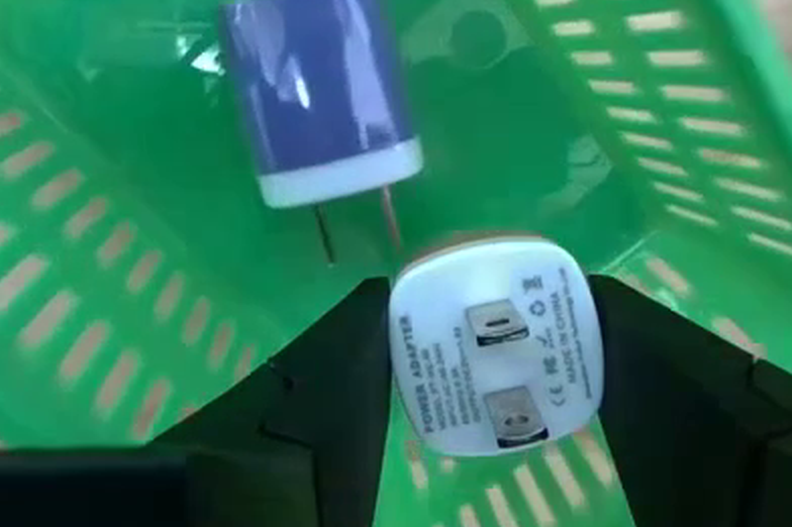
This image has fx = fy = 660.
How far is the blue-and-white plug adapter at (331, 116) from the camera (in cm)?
11.1
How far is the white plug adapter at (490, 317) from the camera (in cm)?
9.7
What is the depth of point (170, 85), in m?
0.130
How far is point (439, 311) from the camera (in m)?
0.094
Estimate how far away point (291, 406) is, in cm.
6.5
